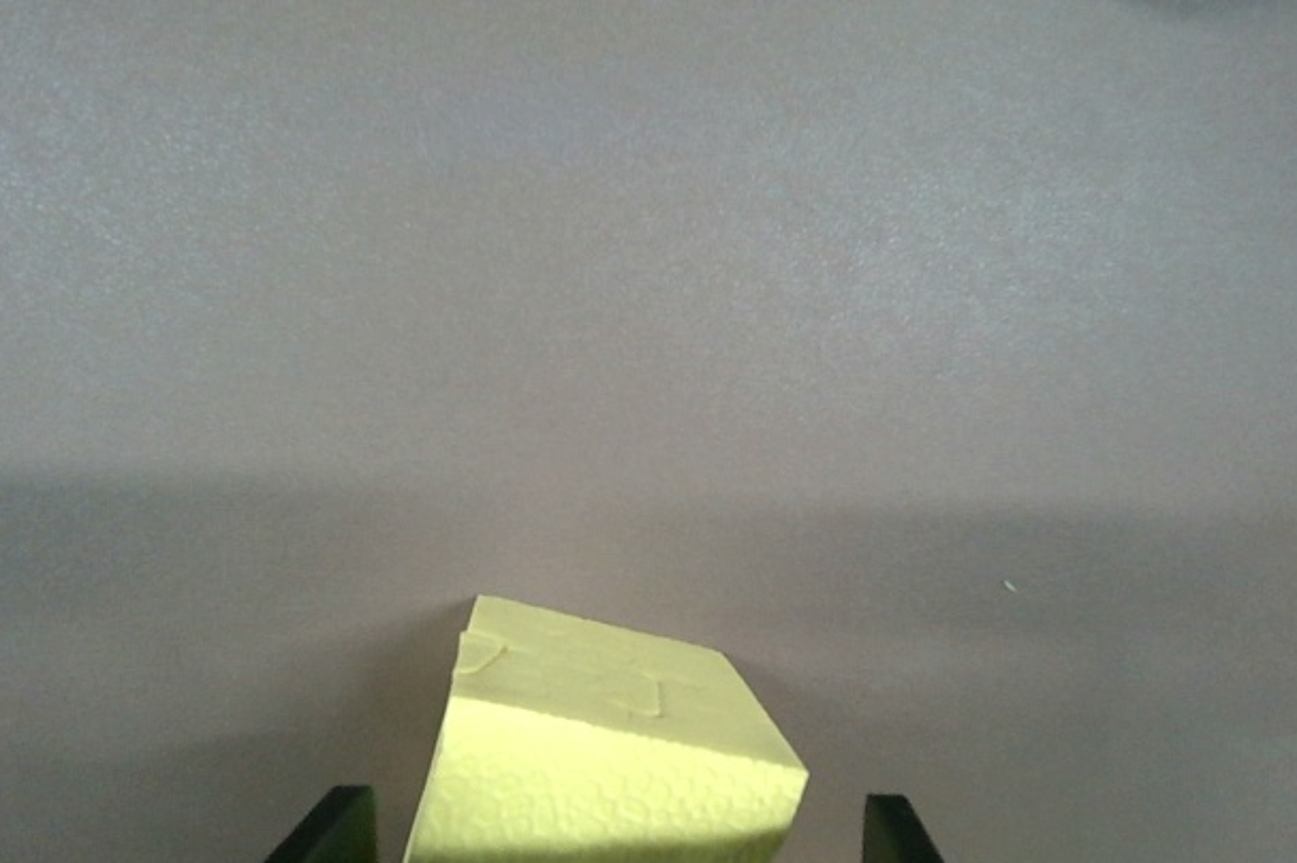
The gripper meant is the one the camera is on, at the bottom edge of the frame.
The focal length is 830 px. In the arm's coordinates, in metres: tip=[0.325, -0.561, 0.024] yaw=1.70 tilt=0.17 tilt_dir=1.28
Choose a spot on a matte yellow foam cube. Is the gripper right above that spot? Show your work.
Matte yellow foam cube: at (612, 791)
Going straight down, the gripper lands at: (621, 834)
Gap right in the picture ≈ -0.004 m
Gap up in the picture ≈ 0.025 m
Picture right, in the arm's axes = (cos(yaw), sin(yaw)) = (cos(1.70), sin(1.70)) = (-0.129, 0.992)
Picture up, in the arm's axes = (-sin(yaw), cos(yaw)) = (-0.992, -0.129)
Move = gap right · picture right + gap up · picture up = -0.004 · (-0.129, 0.992) + 0.025 · (-0.992, -0.129) = (-0.024, -0.007) m
Goal = tip + move = (0.325, -0.561) + (-0.024, -0.007) = (0.301, -0.568) m
Length of the move = √((-0.024)² + (-0.007)²) = 0.025 m
Lined up (within 0.02 m)? 0.025 ≥ 0.02, so no
